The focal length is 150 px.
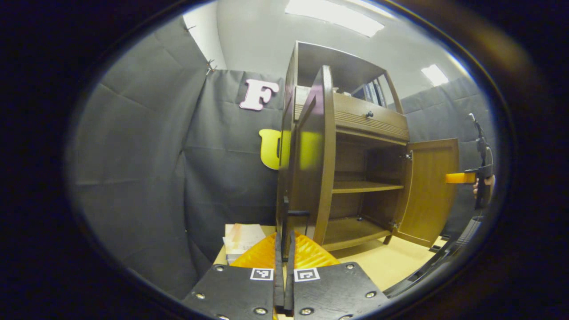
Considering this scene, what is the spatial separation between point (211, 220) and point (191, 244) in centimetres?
28.2

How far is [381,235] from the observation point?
0.511 m

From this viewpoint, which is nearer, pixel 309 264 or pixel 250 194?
pixel 309 264

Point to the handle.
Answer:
[286,223]

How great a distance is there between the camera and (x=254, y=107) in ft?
3.280

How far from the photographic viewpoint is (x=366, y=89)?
67.0 centimetres

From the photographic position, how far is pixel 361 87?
696 mm

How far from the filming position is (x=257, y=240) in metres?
0.515

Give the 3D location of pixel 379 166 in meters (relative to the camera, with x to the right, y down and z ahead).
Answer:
(0.597, 0.044, 0.746)

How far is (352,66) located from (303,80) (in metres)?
0.386

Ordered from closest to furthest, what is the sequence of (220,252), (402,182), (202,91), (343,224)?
(220,252)
(402,182)
(343,224)
(202,91)

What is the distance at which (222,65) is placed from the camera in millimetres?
1606

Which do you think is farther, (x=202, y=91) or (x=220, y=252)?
(x=202, y=91)

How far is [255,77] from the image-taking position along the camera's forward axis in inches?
40.64

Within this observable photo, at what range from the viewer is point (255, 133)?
0.976 m

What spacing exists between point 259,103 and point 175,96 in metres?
0.645

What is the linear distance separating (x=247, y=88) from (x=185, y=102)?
53.4 centimetres

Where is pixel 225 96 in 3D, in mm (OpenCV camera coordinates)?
(-469, -570, 928)
